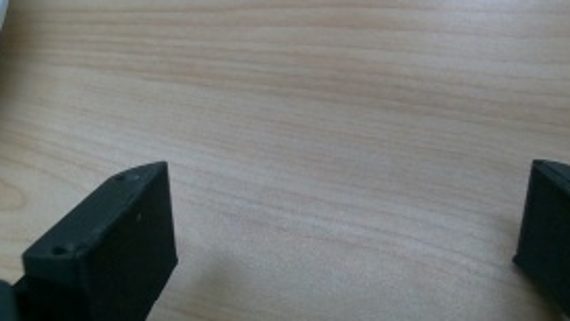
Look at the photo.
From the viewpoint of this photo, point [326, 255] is 107 millimetres away.
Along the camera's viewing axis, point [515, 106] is 118 millimetres out.
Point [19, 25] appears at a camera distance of 170 millimetres.
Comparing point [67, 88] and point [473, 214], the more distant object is point [67, 88].
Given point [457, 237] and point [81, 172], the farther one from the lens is point [81, 172].
